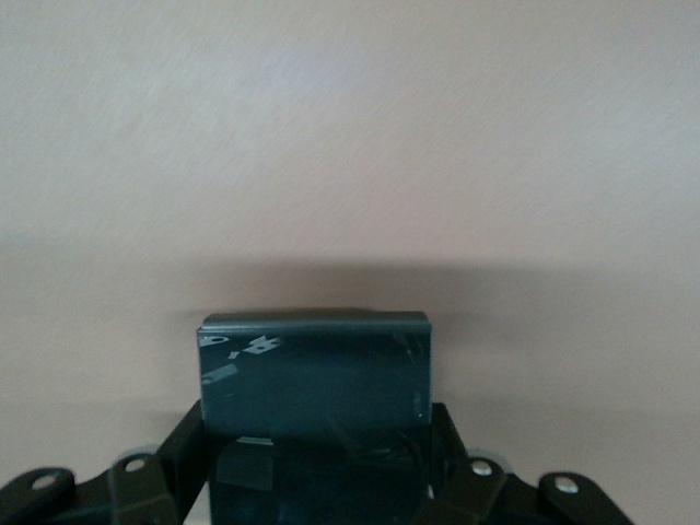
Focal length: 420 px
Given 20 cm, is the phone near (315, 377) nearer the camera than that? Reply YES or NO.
YES
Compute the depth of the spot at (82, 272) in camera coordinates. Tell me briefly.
The depth is 14.7 cm.
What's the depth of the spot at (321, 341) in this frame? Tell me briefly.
That's 12.9 cm.
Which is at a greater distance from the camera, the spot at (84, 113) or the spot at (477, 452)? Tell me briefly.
The spot at (477, 452) is the farther one.
